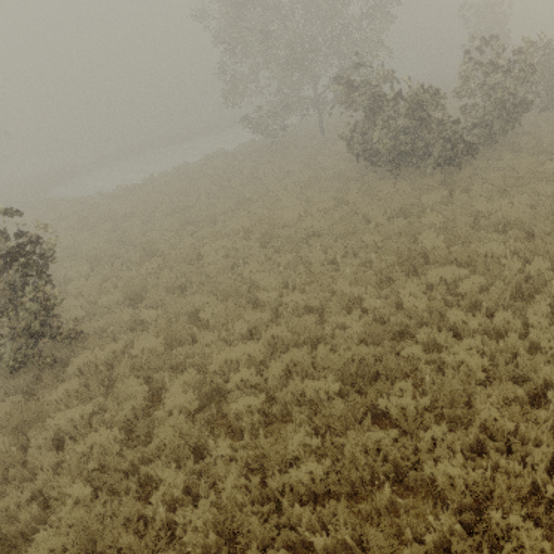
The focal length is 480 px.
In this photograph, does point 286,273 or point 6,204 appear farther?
point 6,204

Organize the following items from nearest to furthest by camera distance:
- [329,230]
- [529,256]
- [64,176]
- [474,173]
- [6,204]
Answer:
[529,256], [329,230], [474,173], [6,204], [64,176]

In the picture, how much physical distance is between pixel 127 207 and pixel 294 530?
69.3 feet

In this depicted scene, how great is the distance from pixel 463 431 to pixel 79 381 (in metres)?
7.26

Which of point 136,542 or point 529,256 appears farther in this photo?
point 529,256

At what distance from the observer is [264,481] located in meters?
6.60

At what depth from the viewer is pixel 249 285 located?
12293 millimetres

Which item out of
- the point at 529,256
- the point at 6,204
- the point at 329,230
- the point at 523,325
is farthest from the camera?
the point at 6,204

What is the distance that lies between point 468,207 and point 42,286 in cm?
1007

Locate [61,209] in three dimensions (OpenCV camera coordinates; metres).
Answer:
(-11.73, -3.91, 28.58)

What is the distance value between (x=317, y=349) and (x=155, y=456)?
292cm

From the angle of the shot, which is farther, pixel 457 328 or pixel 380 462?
pixel 457 328

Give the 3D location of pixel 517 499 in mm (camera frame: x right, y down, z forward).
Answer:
(2588, 2377, 4925)

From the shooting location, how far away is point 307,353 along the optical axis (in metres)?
8.57

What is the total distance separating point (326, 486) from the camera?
6.02m

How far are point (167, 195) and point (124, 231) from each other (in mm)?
5641

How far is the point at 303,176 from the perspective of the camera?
21030mm

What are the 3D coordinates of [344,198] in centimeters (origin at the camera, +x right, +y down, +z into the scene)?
(244, -277, 1639)

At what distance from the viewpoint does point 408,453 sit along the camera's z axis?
19.4 ft

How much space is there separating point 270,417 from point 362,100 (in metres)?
13.6

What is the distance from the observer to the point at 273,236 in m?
14.4
